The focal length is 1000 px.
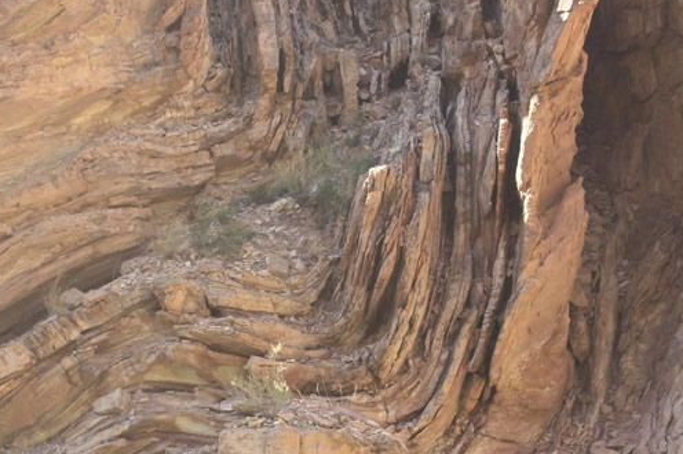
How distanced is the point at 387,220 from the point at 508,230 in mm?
1492

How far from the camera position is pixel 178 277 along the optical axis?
1236cm

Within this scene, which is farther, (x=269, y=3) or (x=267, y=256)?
(x=269, y=3)

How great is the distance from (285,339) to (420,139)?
3343mm

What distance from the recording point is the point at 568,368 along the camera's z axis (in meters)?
12.1

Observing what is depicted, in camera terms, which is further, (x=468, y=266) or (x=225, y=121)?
(x=225, y=121)

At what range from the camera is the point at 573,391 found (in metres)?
12.2

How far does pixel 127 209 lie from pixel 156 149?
102 cm

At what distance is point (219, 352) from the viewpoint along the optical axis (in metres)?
12.0

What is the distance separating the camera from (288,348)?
11930 mm

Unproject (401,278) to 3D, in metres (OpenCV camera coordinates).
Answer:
(0.73, 0.64, 12.28)

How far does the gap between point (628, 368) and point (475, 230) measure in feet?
8.13

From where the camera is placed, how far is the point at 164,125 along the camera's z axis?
14191 mm

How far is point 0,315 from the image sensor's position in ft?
39.9

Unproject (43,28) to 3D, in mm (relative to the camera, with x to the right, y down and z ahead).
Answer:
(-3993, -2652, 13452)

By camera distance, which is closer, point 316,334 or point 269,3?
point 316,334

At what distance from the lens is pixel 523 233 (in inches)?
477

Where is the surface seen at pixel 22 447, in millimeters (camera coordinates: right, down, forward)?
(-3766, 2603, 11437)

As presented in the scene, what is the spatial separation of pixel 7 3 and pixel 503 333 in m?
7.70

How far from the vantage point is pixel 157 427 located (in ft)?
37.4

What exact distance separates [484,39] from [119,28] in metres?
5.13
